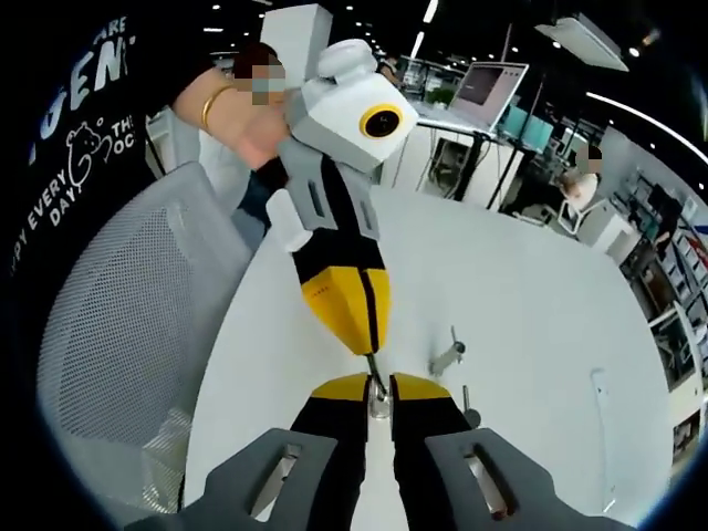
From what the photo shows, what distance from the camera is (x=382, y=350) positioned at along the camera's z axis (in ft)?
0.814

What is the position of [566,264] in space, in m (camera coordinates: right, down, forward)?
(0.500, -0.014, 0.438)

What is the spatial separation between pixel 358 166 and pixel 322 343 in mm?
181

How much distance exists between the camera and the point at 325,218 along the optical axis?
11.9 cm

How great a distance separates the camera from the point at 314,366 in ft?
0.731

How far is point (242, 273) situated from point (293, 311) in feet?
0.337

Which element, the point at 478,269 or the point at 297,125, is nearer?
the point at 297,125

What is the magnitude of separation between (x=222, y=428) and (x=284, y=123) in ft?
0.880

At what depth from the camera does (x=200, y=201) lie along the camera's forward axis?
0.729ft

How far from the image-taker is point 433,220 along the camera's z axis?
44.2cm

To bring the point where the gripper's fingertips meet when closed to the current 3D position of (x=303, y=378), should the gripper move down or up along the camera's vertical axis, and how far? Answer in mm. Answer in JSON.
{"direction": "down", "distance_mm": 47}

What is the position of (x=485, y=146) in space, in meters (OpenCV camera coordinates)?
(0.975, -1.045, 1.604)

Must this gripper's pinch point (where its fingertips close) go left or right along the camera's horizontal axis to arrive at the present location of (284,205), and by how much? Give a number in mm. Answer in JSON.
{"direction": "left", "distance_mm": 46}

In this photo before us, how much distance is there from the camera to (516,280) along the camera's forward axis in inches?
14.25

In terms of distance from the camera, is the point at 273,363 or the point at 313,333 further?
the point at 313,333

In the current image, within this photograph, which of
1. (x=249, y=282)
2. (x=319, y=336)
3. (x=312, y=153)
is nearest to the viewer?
(x=312, y=153)

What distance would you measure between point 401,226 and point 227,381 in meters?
0.356

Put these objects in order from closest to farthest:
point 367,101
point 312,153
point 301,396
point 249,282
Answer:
1. point 367,101
2. point 312,153
3. point 301,396
4. point 249,282

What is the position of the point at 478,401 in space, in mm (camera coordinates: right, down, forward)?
(122, 146, 214)

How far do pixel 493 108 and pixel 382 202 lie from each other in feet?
1.366

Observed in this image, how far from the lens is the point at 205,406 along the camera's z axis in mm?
165

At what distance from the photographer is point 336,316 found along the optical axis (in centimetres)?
11.2

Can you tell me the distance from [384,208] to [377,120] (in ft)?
1.049

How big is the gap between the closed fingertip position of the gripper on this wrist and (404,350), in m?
0.133

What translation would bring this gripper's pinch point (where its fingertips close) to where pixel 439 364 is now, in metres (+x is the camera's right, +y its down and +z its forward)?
(0.067, 0.032, 0.090)

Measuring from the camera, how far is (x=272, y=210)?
4.48 inches

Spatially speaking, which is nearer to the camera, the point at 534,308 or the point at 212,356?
the point at 212,356
